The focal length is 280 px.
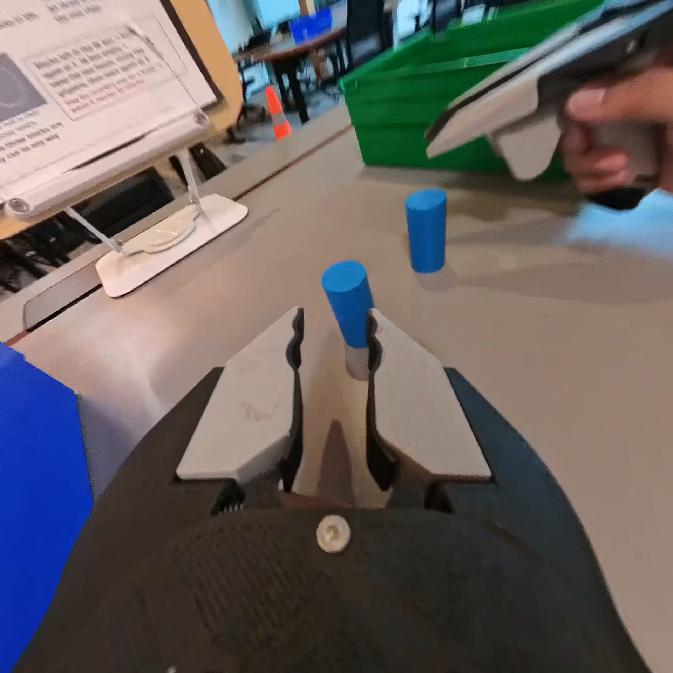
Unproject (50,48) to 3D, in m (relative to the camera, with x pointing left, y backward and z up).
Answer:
(0.252, -0.249, 0.253)

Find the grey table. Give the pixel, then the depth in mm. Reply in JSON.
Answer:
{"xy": [510, 365], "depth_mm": 177}

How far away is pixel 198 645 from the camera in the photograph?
0.038 metres

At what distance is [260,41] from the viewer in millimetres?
3315

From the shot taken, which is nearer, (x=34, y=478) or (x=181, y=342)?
(x=34, y=478)

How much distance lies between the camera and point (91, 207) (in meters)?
1.487

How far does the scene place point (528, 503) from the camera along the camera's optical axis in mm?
58

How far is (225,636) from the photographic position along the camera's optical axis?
3.9 cm

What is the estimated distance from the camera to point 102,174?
0.278 metres

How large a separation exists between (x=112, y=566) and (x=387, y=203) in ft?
1.203

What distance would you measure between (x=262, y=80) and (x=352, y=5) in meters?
3.788

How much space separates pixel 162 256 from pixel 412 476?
454mm

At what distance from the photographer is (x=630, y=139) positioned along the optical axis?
18.1 centimetres

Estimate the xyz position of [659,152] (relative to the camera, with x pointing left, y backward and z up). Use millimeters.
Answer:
(-208, -182, 119)

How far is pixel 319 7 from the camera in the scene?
4.753 meters

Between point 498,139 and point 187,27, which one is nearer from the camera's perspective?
point 498,139

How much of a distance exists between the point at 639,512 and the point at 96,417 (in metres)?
0.359
